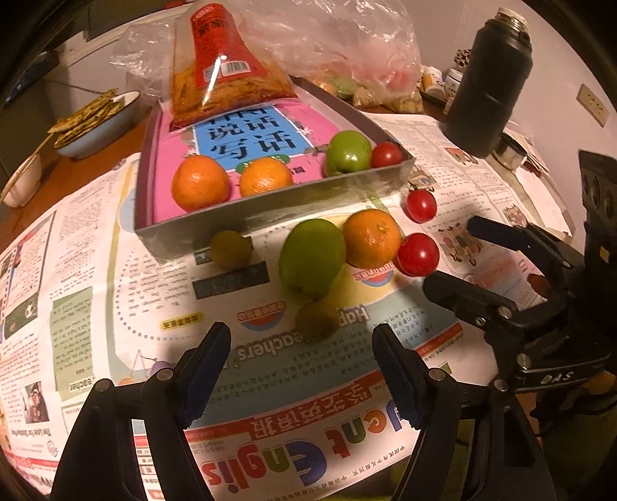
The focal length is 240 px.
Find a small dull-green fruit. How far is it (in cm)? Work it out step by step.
Position in the image: (230, 249)
Endpoints: (209, 250), (252, 250)
Span in the image = 252 − 209 = 43 px
True span ≈ 2.7 cm
Distance = focal length × true span / span in the image = 240 × 2.7 / 43 = 15.1 cm
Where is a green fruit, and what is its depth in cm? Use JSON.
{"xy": [311, 259], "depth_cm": 12.5}
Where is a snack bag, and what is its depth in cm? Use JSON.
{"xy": [219, 75], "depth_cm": 21.4}
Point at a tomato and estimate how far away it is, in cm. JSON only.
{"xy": [386, 153], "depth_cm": 17.7}
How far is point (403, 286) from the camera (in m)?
0.161
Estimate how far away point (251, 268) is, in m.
0.158
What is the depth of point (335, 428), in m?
0.108
